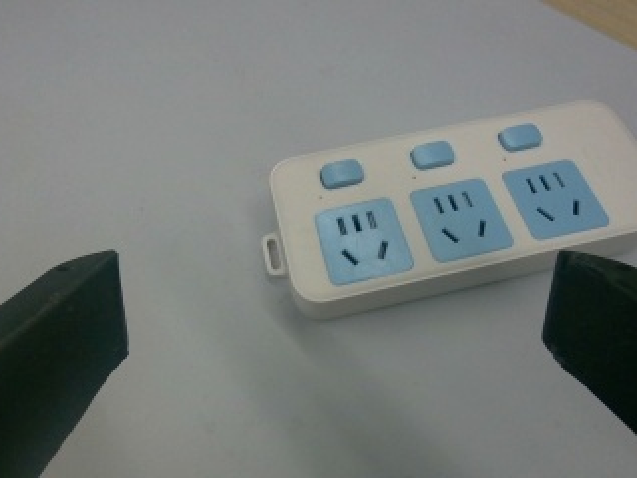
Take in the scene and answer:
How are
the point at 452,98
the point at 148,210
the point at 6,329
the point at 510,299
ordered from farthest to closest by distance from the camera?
the point at 452,98 > the point at 148,210 > the point at 510,299 > the point at 6,329

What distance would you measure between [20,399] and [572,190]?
202 mm

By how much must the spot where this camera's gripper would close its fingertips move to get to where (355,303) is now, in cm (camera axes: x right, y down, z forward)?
(1.2, 2.0, 6.5)

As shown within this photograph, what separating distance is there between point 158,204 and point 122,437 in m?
0.11

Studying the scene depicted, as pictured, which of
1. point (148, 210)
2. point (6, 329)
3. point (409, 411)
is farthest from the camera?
point (148, 210)

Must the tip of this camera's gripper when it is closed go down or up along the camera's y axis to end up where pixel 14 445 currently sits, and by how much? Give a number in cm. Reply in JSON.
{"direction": "down", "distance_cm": 2.3}

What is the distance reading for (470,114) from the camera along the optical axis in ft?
0.81

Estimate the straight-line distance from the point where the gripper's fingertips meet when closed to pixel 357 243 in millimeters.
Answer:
66

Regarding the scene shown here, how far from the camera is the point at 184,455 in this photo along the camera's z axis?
168 mm

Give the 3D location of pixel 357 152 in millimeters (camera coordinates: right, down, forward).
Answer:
(17, -39, 198)

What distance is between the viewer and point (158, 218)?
21.6 cm

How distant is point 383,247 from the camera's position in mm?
176

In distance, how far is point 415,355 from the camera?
0.19m

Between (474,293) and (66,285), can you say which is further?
(474,293)

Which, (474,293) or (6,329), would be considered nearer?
(6,329)

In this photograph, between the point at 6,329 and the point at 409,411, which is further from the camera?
the point at 409,411

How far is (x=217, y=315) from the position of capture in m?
0.19

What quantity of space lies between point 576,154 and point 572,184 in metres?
0.02

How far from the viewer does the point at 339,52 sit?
10.57 inches

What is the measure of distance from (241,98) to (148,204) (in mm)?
84

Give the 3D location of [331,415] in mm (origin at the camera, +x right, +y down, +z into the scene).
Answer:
(5, 71, 175)

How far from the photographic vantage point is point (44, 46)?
275 mm

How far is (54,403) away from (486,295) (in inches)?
6.92

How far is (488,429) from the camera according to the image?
173 millimetres

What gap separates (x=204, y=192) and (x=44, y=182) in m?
0.09

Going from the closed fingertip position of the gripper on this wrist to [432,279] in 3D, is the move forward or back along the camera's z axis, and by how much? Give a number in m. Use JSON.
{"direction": "forward", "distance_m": 0.061}

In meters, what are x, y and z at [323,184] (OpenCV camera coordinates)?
(0.002, -0.024, 0.189)
